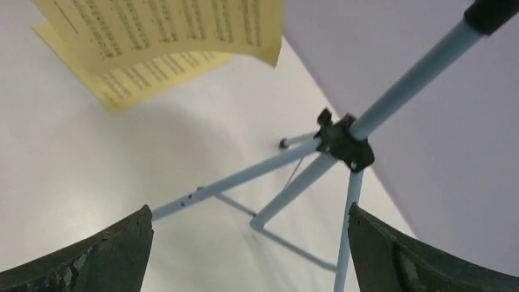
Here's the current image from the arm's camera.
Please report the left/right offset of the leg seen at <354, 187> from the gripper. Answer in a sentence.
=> With respect to the gripper tips, the lateral displacement of the leg seen at <354, 187> is 9.9 cm right.
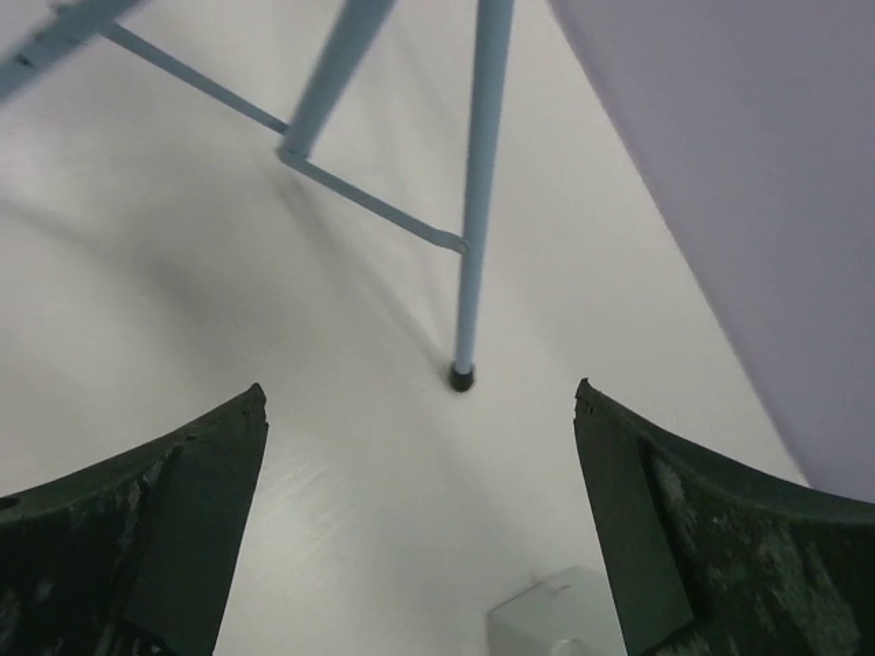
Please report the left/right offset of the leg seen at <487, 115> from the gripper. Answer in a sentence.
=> With respect to the gripper tips, the lateral displacement of the leg seen at <487, 115> is 2.6 cm right.
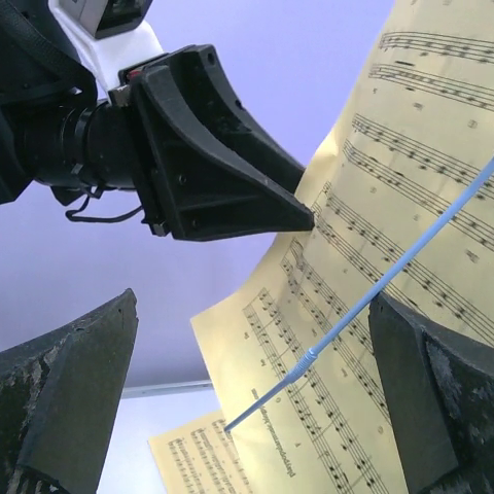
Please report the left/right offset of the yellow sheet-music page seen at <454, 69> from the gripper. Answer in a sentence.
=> With respect to the gripper tips, the lateral displacement of the yellow sheet-music page seen at <454, 69> is 7.8 cm right.
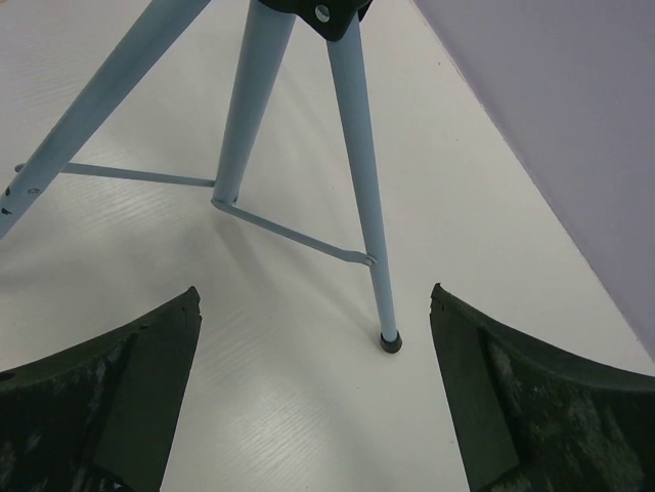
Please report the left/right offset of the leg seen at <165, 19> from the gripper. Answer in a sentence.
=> With respect to the gripper tips, the lateral displacement of the leg seen at <165, 19> is 4.8 cm left.
